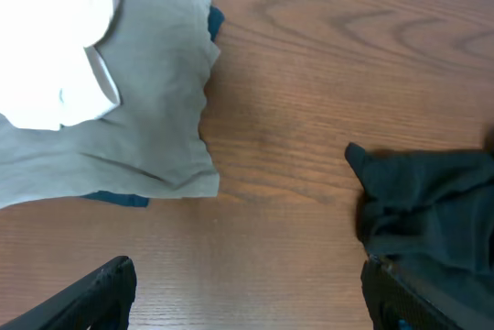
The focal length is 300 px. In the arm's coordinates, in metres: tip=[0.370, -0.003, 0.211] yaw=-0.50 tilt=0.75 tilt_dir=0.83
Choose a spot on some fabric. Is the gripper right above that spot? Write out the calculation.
Fabric: pixel (450, 215)
Spot straight below the gripper: (201, 253)
Error right in the image ~ 0.292 m
Error up in the image ~ 0.044 m
Image right, in the arm's axes = (cos(yaw), sin(yaw)) = (cos(-0.50), sin(-0.50)) = (0.878, -0.479)
Image up, in the arm's axes = (-sin(yaw), cos(yaw)) = (0.479, 0.878)
Move = error right * image right + error up * image up = 0.292 * (0.878, -0.479) + 0.044 * (0.479, 0.878) = (0.277, -0.101) m
Target = tip + move = (0.370, -0.003) + (0.277, -0.101) = (0.647, -0.104) m
Length of the move = sqrt(0.277**2 + (-0.101)**2) = 0.295 m
Lined up (within 0.02 m)? 0.295 >= 0.02, so no
